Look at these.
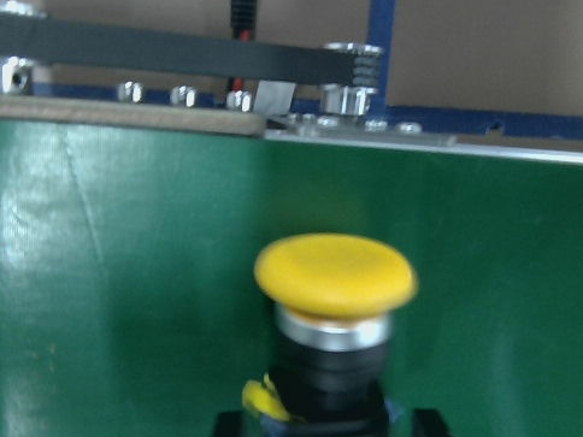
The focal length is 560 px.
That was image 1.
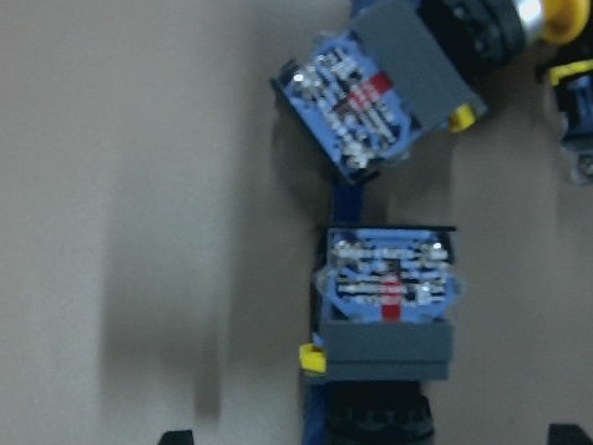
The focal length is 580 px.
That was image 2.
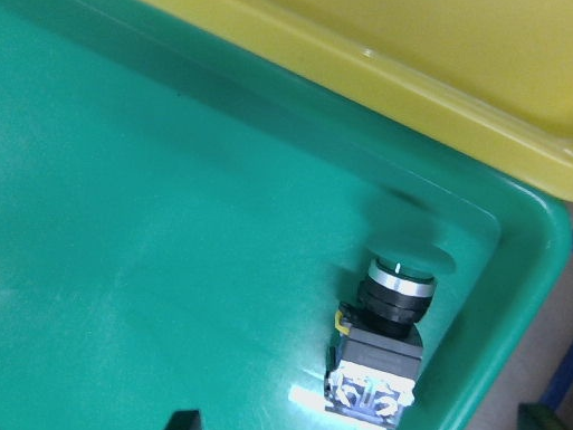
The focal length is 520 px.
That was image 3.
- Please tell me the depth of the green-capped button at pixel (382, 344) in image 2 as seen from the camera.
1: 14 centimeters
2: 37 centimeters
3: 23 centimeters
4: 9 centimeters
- 1
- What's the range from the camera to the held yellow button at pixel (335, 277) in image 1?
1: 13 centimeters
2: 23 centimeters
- 1
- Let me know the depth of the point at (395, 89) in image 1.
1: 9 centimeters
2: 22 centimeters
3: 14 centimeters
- 2
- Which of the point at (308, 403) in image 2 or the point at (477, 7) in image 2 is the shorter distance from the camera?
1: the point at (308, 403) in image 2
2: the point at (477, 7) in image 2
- 2
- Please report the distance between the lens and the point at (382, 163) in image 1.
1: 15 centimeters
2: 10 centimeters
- 1
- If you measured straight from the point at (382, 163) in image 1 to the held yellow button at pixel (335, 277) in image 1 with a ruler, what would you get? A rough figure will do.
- 4 centimeters
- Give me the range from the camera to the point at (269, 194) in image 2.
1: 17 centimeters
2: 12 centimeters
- 1
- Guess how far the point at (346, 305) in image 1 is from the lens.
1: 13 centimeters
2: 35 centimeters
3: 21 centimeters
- 1
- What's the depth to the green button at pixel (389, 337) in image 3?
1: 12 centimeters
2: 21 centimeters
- 2
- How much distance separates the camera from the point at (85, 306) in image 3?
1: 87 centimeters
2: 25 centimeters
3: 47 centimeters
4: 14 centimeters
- 2
